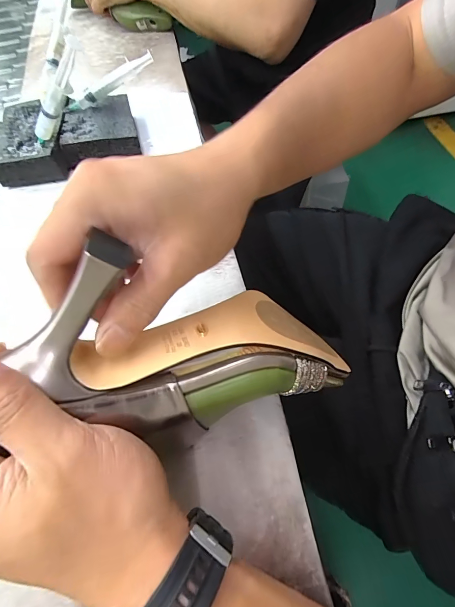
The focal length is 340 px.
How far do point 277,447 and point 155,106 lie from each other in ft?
1.60

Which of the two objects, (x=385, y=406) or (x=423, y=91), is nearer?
(x=423, y=91)

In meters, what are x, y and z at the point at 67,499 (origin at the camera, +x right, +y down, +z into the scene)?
(-0.063, 0.077, 0.139)

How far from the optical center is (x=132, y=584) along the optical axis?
0.14 m

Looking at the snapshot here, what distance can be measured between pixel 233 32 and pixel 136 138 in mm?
268

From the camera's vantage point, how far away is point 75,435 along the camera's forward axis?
0.15 m

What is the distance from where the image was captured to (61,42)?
1.308 ft

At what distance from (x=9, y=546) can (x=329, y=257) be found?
45.0 centimetres

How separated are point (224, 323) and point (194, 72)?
949mm

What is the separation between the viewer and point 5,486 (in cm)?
14.3

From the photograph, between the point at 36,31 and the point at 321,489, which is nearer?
the point at 321,489

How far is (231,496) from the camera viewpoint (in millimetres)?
239

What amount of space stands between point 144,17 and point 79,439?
2.274 feet

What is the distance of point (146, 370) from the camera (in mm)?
180

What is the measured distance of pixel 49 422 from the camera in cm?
14.7

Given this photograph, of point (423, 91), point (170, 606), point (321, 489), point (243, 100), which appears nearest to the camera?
point (170, 606)

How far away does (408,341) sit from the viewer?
0.34 metres

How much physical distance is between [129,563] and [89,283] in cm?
11.9

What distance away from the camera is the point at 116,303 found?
0.570 feet

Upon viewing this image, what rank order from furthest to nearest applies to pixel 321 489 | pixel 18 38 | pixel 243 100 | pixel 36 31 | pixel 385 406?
pixel 243 100, pixel 18 38, pixel 36 31, pixel 321 489, pixel 385 406

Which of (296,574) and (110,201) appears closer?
(110,201)

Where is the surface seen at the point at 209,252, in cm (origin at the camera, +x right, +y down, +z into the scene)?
(-0.9, -2.9, 18.3)

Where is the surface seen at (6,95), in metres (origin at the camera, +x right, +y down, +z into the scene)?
(-0.408, -0.387, 0.615)
